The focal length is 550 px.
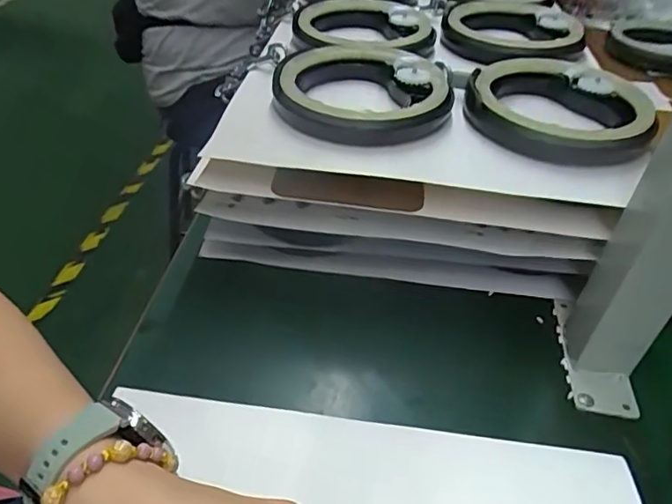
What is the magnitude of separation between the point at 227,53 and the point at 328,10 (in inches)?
19.97

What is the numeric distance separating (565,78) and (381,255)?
19.5cm

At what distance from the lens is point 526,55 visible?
45.4 centimetres

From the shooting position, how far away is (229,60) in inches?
39.58

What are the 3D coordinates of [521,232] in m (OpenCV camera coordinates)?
(0.122, -0.013, 0.365)

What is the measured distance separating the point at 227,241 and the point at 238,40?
26.91 inches

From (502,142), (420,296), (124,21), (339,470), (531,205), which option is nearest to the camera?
(339,470)

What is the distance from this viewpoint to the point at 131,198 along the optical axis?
1.799m

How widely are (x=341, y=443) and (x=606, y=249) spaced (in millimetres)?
207

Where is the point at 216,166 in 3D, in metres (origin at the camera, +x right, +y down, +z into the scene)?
(-0.082, -0.059, 0.372)

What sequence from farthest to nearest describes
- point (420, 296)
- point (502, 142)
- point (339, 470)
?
point (420, 296), point (502, 142), point (339, 470)

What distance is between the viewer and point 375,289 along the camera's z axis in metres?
0.432

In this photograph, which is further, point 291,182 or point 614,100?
point 614,100

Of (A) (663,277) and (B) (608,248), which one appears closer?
(A) (663,277)

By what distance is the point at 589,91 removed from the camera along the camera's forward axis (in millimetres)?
423

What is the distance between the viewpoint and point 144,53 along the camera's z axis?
1.087m

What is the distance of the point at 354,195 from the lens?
35.7 cm

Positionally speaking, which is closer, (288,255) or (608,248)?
(608,248)

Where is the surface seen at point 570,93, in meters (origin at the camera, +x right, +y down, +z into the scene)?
(0.179, -0.121, 0.427)

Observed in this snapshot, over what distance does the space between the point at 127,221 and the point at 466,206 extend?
1.628 meters

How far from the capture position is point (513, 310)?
1.355 ft

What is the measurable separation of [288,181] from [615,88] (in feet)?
0.872

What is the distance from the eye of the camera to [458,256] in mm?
395
